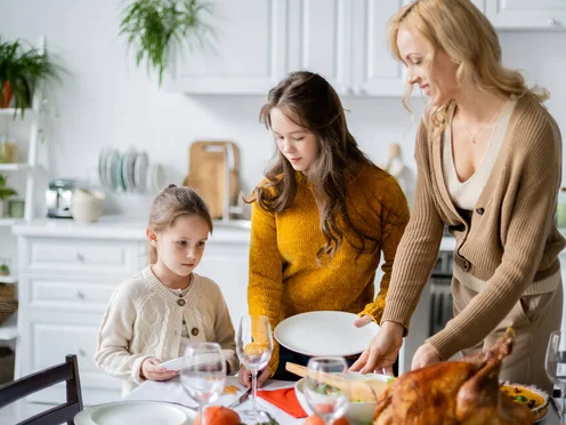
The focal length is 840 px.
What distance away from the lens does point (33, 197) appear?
166 inches

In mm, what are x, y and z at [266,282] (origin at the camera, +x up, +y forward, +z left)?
(-187, 2246, 44)

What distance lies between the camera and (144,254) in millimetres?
3709

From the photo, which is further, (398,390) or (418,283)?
(418,283)

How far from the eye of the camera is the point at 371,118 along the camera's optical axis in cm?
412

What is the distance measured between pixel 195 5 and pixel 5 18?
116cm

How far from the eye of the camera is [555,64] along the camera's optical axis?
400 cm

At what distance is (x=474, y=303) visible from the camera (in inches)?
67.8

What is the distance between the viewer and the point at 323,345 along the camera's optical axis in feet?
6.54

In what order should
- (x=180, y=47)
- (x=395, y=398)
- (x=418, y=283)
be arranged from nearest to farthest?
(x=395, y=398) → (x=418, y=283) → (x=180, y=47)

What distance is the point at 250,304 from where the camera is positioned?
2.22 meters

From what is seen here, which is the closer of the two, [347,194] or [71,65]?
[347,194]

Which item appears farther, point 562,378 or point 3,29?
point 3,29

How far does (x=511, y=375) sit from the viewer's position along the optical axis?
1.93 m

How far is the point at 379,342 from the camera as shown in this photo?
1849mm

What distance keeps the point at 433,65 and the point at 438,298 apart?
6.56 feet

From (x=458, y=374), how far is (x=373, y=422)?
0.57 ft

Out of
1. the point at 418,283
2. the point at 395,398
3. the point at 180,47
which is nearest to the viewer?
the point at 395,398

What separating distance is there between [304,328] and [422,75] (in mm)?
686

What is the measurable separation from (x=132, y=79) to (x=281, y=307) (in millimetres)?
2299

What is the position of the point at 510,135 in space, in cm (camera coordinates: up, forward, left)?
(17, 179, -49)

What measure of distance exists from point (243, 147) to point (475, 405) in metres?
3.01

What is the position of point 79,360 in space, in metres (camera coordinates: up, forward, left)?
(-0.66, 3.78, 0.91)
